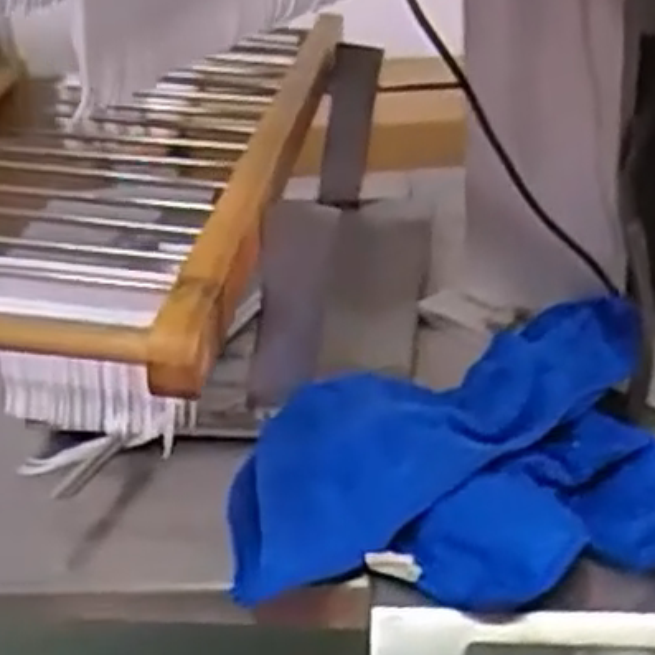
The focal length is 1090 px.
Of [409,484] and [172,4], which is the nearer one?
[172,4]

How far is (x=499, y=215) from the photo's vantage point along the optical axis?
59.4cm

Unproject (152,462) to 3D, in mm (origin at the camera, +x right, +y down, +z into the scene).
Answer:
(-89, 69, 554)

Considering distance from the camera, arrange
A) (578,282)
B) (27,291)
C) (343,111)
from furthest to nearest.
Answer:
(343,111) > (578,282) > (27,291)

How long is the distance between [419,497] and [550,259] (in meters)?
0.188

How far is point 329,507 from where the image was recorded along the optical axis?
1.548 feet

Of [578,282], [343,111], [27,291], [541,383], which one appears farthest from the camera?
[343,111]

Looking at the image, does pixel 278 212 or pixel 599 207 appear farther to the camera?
pixel 599 207

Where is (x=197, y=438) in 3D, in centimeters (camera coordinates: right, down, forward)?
(-6.7, 5.6, 55.5)

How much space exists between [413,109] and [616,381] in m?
0.991

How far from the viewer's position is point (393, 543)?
45.5 centimetres

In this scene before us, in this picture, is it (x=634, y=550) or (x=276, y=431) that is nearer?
(x=634, y=550)

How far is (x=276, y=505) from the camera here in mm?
477

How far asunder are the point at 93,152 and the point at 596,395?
79.5 cm

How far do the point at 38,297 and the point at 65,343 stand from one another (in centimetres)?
6.2

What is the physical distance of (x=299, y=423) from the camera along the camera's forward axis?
0.520m

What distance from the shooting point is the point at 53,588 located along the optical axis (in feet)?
1.571

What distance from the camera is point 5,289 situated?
1.476 ft

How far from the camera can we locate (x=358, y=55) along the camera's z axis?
0.735 metres

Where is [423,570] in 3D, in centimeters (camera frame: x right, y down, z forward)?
(3.9, 9.9, 44.9)

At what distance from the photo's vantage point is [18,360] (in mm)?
468

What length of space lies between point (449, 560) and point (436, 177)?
16.81 inches

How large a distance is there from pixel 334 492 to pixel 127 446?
0.125 meters
